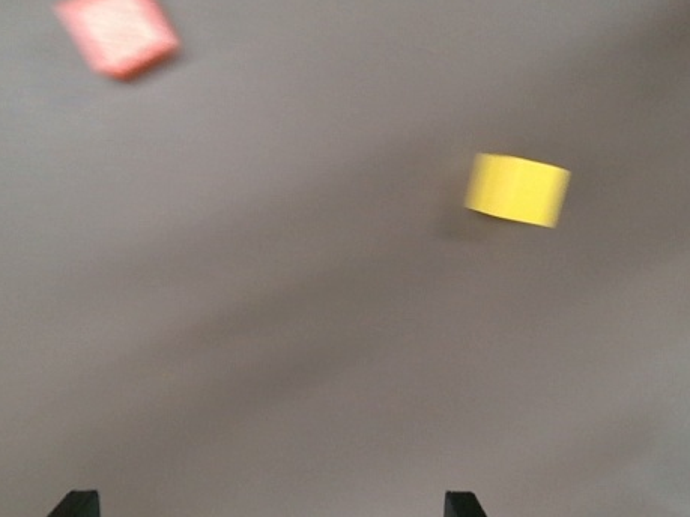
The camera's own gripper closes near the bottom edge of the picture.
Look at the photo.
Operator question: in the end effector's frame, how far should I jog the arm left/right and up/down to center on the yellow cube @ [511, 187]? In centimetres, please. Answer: It's 17.6 cm to the right and 11.4 cm up in the gripper's frame.
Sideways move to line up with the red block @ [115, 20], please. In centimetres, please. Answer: 12.1 cm to the left.
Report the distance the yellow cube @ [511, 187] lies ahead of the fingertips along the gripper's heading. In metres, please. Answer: Still 0.329 m.
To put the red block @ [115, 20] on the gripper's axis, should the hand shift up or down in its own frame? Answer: In the tool frame, the vertical direction toward the red block @ [115, 20] is up.
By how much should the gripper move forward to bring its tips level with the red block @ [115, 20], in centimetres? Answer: 24.1 cm more.
